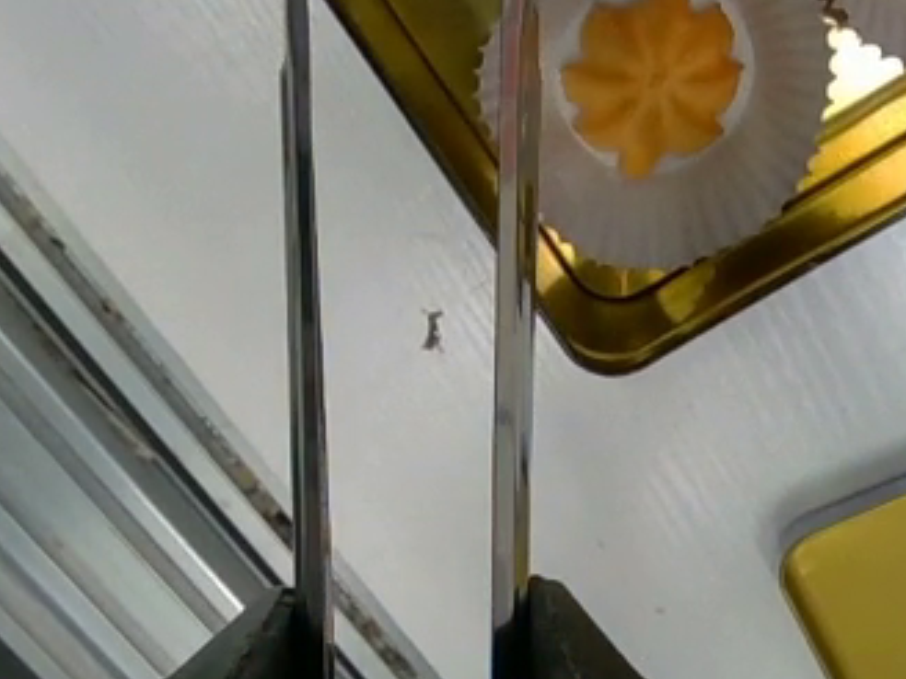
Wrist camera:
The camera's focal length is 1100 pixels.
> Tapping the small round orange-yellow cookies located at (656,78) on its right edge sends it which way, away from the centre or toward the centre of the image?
toward the centre
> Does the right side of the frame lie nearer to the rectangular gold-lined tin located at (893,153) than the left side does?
yes
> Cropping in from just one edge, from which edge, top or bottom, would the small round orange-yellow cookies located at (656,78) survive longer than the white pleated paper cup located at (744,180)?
bottom
